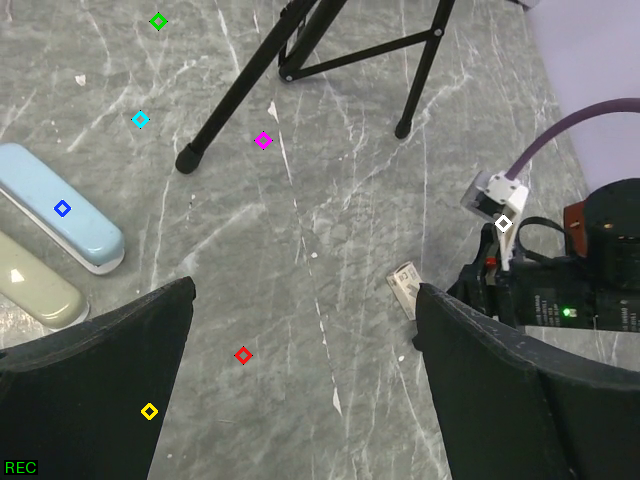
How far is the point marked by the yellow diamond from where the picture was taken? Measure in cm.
11.2cm
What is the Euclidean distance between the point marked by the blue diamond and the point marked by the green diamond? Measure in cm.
23.1cm
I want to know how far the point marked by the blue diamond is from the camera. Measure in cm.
25.9cm
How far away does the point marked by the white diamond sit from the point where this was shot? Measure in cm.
31.7cm
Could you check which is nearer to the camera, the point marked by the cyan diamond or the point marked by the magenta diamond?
The point marked by the cyan diamond
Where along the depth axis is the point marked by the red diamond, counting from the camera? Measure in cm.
33.5cm
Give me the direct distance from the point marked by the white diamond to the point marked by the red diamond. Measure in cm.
24.3cm
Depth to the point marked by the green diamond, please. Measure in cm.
38.1cm
